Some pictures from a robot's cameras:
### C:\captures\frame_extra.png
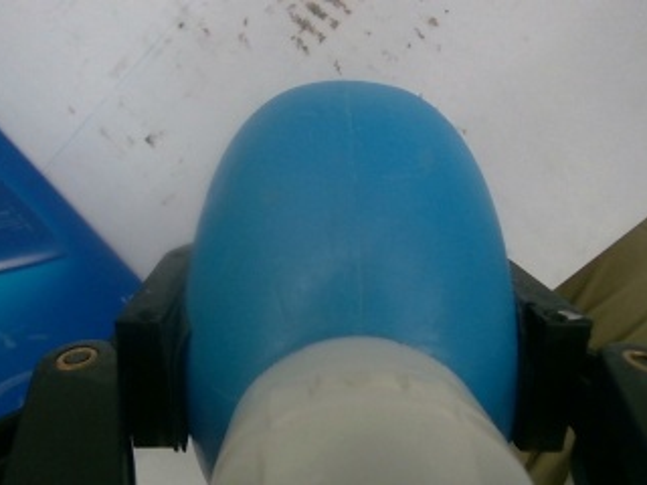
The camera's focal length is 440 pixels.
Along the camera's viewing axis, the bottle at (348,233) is eight centimetres out.
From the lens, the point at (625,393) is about six centimetres away.
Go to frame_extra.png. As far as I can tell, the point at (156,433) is eight centimetres from the camera.
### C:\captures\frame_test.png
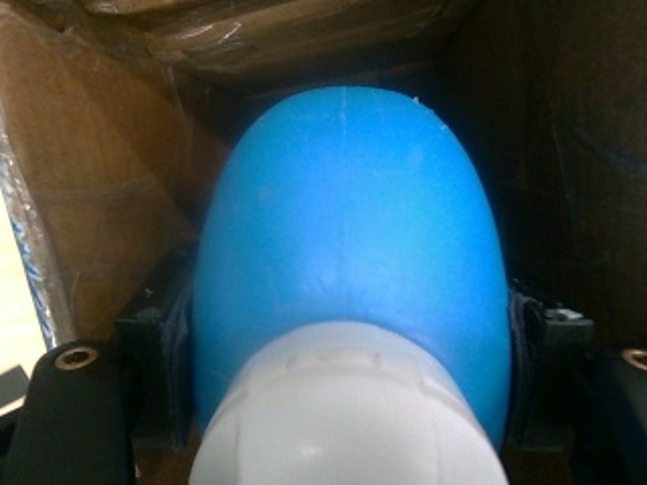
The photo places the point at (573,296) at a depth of eight centimetres.
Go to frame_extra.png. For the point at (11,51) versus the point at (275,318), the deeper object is the point at (11,51).
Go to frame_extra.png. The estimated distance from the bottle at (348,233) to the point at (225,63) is twenty-four centimetres.
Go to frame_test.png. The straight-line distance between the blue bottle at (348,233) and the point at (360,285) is one centimetre.
